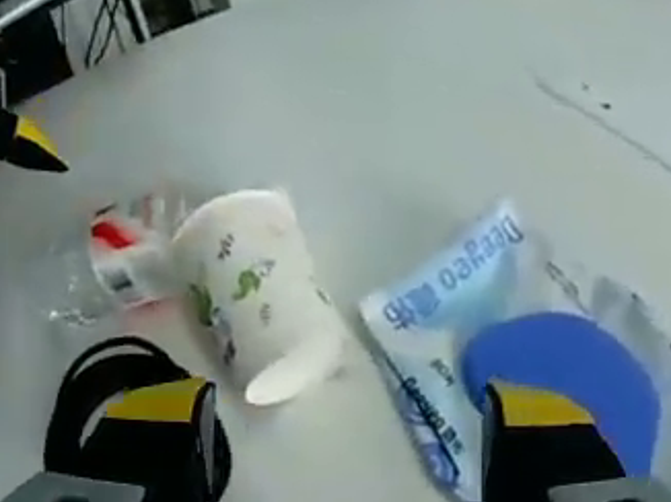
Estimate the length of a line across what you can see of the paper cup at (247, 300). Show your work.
Real span: about 5.3 cm
Edges: (203, 320), (314, 271)
Apparent span = sqrt((314 - 203)^2 + (320 - 271)^2) = 121 px
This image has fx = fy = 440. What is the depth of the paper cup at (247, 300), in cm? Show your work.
Depth = focal length * real span / apparent span = 440 * 5.3 / 121 = 19.3 cm
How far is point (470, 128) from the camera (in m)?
0.327
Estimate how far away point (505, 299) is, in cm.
20.6
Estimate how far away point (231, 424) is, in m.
0.183
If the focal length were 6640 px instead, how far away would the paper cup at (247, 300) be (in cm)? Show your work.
Depth = focal length * real span / apparent span = 6640 * 5.3 / 121 = 290.8 cm
